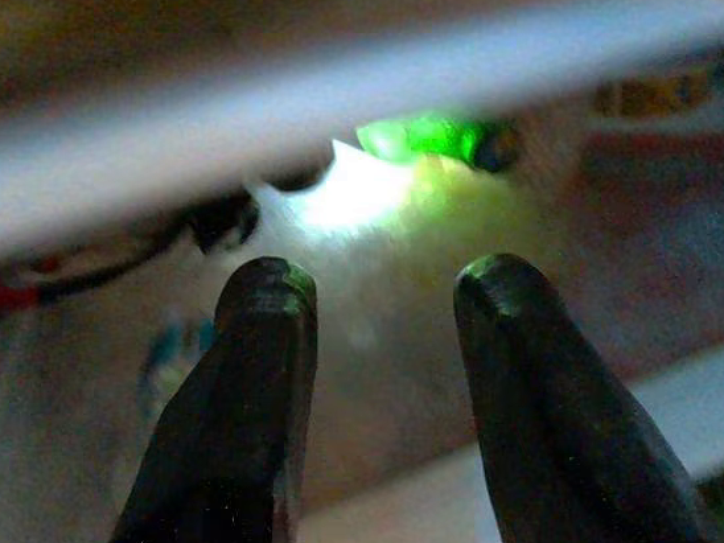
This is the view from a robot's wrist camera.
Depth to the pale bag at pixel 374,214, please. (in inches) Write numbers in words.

Fourteen inches.

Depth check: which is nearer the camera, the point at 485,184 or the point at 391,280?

The point at 391,280.

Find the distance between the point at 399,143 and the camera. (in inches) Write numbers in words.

Sixteen inches.

